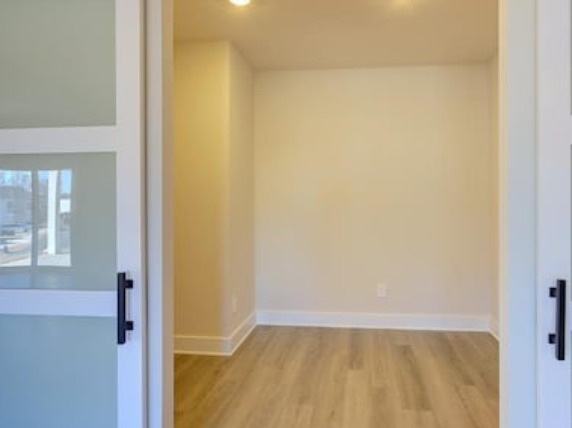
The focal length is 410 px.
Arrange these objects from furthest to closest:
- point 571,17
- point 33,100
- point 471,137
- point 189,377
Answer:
point 471,137 → point 189,377 → point 33,100 → point 571,17

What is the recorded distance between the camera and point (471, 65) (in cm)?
384

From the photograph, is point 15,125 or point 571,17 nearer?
point 571,17

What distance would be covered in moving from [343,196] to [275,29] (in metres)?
1.76

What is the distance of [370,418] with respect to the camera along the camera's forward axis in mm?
2481

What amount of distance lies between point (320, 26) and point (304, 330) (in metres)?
2.79

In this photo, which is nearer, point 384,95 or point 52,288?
point 52,288

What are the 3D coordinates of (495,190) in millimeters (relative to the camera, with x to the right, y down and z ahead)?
(2036, -230, 3796)

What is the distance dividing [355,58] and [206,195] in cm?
186

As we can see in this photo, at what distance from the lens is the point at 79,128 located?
1.78m

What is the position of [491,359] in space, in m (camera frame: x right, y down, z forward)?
(1.70, 1.19, 3.30)

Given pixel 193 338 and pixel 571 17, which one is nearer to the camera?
pixel 571 17

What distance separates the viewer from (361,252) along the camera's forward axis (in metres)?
4.15

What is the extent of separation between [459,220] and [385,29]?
6.54ft

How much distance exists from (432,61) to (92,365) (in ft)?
11.9

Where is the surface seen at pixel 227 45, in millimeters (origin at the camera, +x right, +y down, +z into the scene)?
(-475, -1407, 3403)

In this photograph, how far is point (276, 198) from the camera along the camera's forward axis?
428 cm

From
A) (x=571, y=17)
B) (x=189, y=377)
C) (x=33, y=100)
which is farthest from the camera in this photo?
(x=189, y=377)

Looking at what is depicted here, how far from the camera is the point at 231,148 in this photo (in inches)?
139

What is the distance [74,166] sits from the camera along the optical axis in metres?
1.81

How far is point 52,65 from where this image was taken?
5.95 ft

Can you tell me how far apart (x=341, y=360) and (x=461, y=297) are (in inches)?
58.4

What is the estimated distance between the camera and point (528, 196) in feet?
4.99
